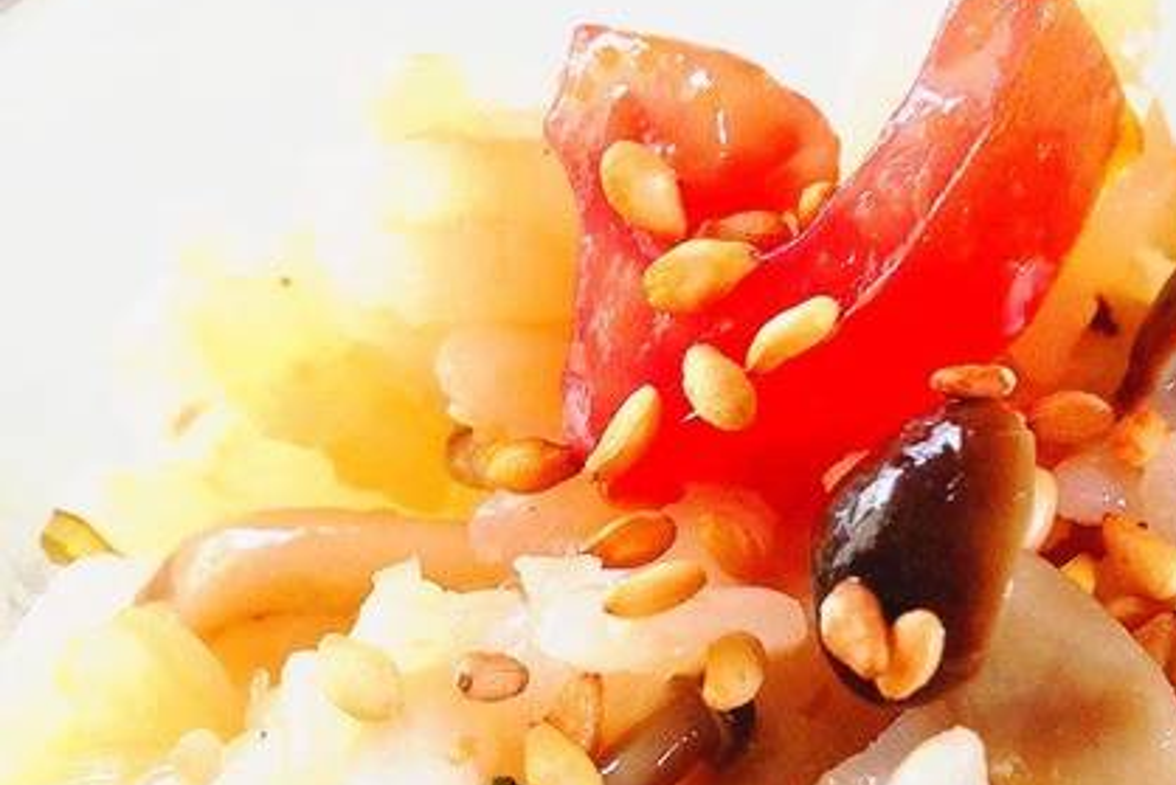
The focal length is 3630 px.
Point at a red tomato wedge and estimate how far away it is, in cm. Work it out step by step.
Position in the image: (865, 249)
Endpoints: (578, 440), (1112, 74)
Size in pixels = sqrt((1112 - 578)^2 + (440 - 74)^2) = 647 px
Physical size: about 1.9 cm
Depth = focal length * physical size / size in pixels = 3630 * 1.9 / 647 = 10.7 cm
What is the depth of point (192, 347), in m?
0.117
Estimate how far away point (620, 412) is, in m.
0.106
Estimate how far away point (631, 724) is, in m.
0.101
